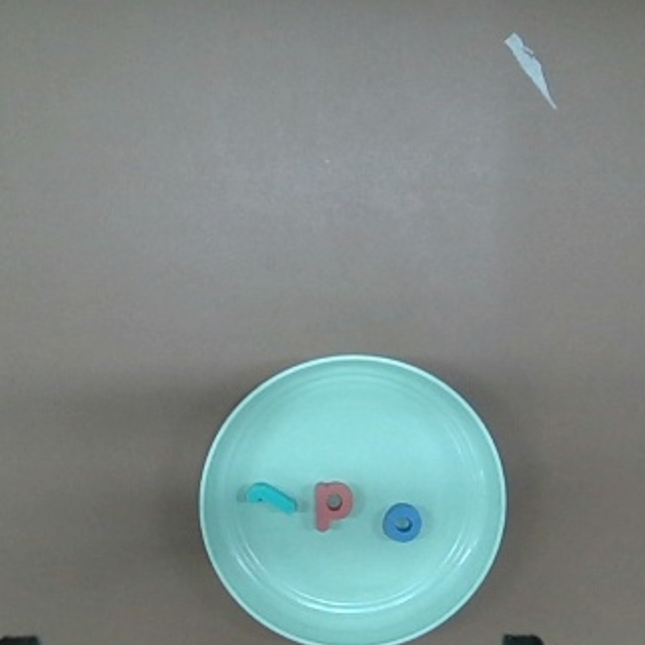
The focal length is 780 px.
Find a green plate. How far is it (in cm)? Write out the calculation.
Position in the image: (371, 425)
Edge pixels: (201, 503), (503, 503)
Span in pixels = 503 − 201 = 302 px
True span ≈ 19.6 cm
Depth = focal length × true span / span in pixels = 780 × 19.6 / 302 = 50.6 cm
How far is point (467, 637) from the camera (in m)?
0.538
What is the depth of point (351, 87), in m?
0.493
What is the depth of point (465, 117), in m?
0.496
